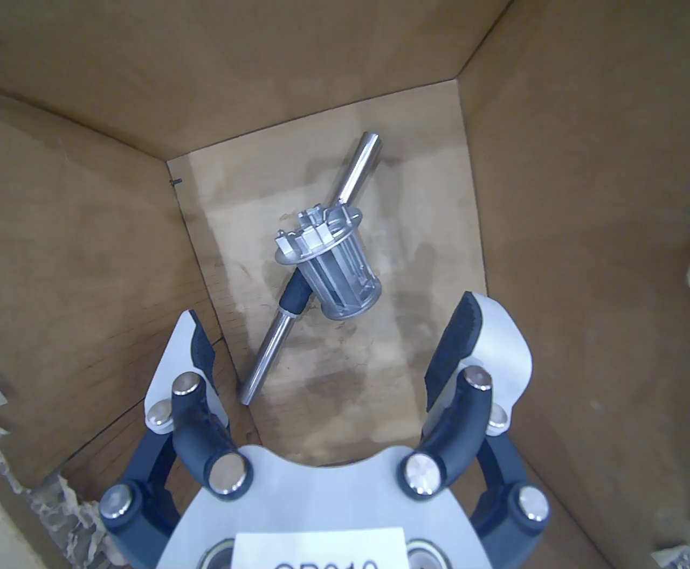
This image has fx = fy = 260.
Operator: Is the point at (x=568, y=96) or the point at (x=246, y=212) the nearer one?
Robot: The point at (x=568, y=96).
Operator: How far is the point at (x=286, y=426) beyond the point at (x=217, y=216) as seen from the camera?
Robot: 0.037 meters.
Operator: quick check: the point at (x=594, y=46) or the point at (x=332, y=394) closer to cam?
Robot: The point at (x=594, y=46).
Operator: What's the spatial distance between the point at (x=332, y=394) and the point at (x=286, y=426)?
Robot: 0.053 meters.
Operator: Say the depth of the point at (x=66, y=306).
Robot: 0.104 meters.
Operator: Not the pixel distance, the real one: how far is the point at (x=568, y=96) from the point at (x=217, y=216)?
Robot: 0.215 meters.
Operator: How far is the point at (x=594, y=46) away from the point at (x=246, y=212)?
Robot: 0.203 meters.
